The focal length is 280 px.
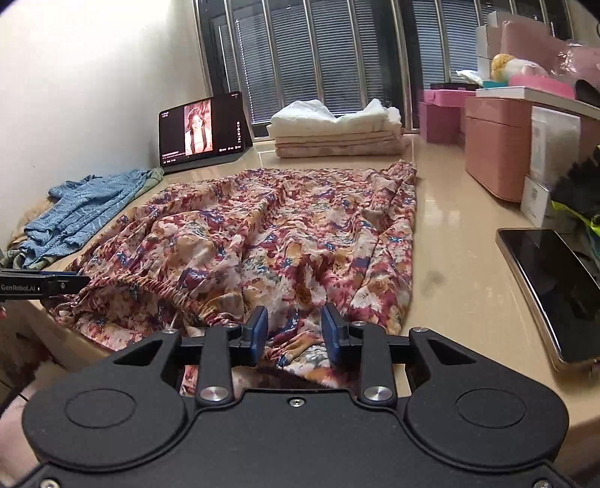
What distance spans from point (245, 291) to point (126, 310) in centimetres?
11.3

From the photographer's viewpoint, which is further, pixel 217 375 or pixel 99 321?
pixel 99 321

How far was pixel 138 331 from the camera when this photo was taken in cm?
17.3

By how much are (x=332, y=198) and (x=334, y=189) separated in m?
0.03

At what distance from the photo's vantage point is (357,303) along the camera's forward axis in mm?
152

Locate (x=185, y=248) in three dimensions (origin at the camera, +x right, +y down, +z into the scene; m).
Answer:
(-0.083, 0.004, 0.198)

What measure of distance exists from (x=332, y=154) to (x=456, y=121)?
33.7 centimetres

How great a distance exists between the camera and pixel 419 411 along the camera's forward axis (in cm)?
4.6

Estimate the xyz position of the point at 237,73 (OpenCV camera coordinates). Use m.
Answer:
(-0.197, -0.577, 0.808)

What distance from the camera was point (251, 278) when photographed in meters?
0.18

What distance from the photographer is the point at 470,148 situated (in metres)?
0.36

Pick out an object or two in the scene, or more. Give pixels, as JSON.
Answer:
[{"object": "phone", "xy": [554, 282]}]

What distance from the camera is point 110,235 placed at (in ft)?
0.96

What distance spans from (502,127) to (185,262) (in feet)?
1.17

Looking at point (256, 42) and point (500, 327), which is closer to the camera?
point (500, 327)

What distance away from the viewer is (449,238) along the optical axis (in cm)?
23.3

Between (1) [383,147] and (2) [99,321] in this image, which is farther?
(1) [383,147]

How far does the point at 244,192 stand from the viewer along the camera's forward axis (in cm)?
40.4
